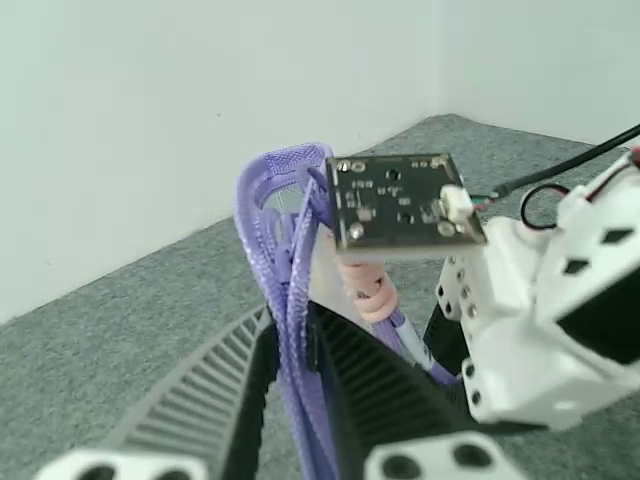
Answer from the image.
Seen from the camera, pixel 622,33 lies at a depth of 0.565 m.
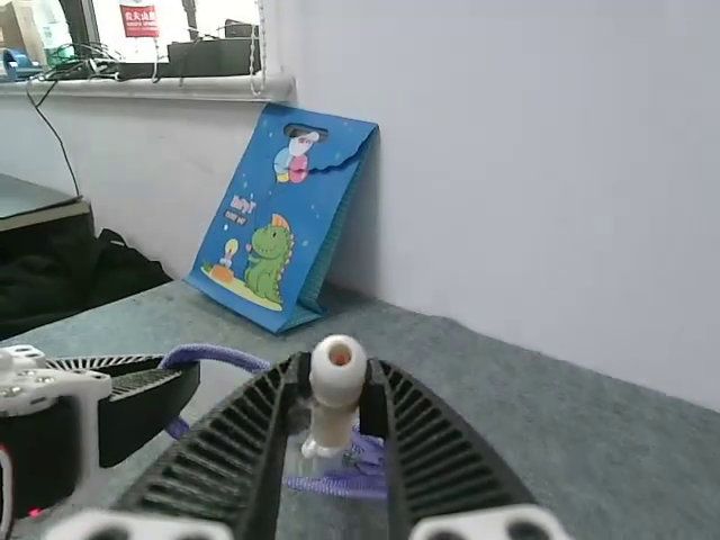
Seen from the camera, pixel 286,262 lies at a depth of 0.596 m.
